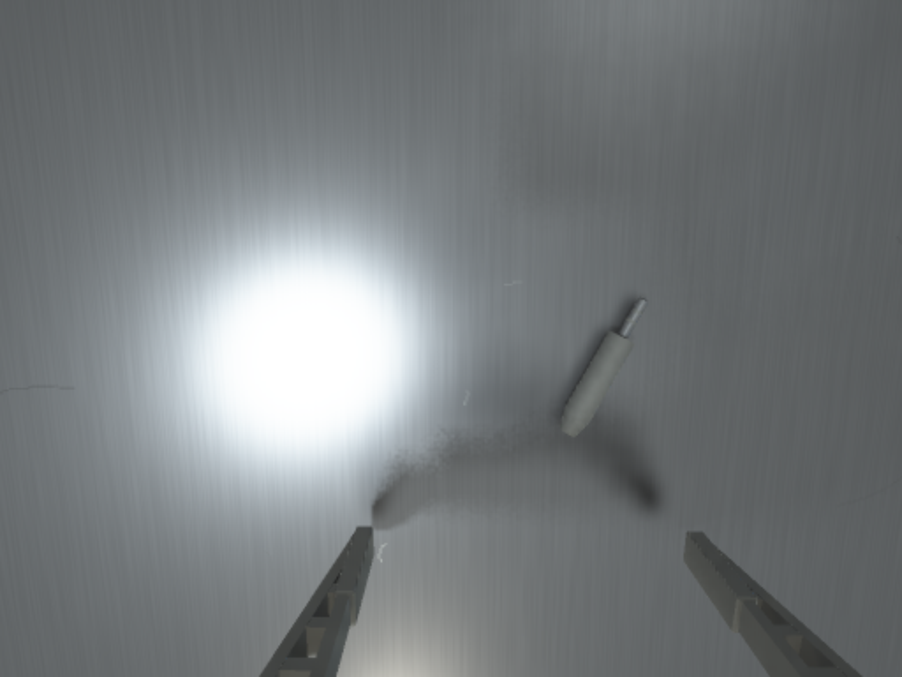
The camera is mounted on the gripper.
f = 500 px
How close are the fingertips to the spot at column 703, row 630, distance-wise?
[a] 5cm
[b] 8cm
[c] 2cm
b
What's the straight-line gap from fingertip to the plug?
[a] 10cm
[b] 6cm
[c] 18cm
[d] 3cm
b
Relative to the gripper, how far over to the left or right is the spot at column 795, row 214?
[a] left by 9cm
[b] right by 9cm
b
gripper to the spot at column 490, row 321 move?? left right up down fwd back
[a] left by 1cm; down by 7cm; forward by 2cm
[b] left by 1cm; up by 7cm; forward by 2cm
b
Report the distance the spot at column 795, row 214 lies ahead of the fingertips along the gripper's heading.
2cm
